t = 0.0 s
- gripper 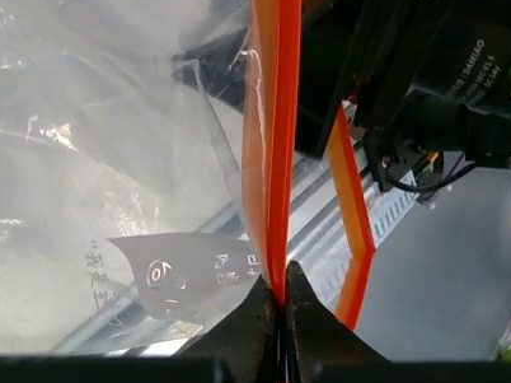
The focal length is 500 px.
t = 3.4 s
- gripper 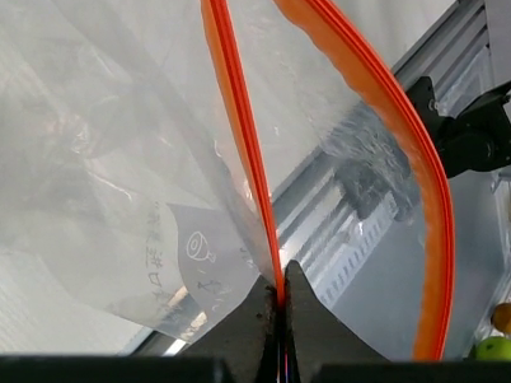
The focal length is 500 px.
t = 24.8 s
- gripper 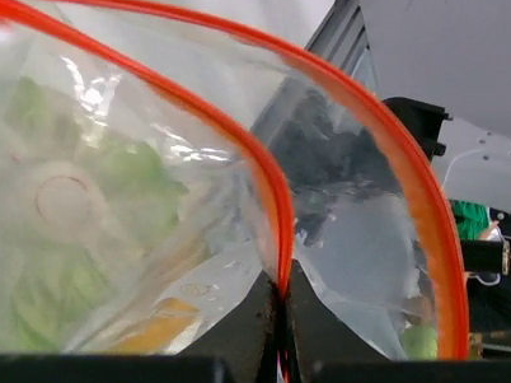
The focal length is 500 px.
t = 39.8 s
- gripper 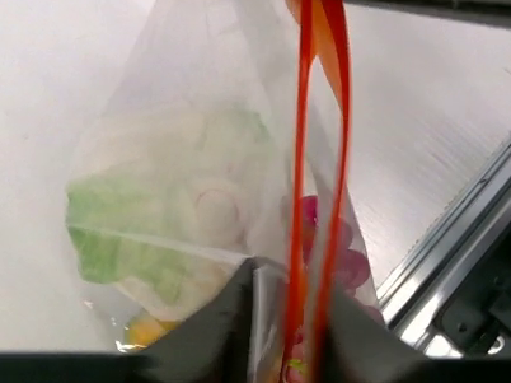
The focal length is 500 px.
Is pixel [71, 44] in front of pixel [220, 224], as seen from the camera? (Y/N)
N.
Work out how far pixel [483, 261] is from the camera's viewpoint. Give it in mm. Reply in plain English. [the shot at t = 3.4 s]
About 838 millimetres from the camera.
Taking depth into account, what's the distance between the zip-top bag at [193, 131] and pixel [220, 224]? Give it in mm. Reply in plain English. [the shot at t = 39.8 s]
Straight line: 68 millimetres.
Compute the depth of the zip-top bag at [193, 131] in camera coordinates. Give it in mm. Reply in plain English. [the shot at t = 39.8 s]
337 millimetres, roughly.
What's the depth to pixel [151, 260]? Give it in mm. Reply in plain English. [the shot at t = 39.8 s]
I'd estimate 312 millimetres.
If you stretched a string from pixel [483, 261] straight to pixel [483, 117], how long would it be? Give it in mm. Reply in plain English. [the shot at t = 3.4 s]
About 458 millimetres, straight-line.
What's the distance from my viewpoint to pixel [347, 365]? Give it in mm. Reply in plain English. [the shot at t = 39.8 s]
Around 73 millimetres.
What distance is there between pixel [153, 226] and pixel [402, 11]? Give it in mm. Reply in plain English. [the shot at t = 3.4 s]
It's about 390 millimetres.
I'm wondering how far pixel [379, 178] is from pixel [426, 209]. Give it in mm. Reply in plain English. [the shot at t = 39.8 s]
About 38 millimetres apart.
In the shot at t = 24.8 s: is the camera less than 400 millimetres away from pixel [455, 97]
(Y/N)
N.
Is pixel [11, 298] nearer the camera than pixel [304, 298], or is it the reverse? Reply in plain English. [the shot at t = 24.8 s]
That's pixel [304, 298].
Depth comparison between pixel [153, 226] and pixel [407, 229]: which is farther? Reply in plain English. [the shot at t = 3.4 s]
Pixel [407, 229] is the farther one.
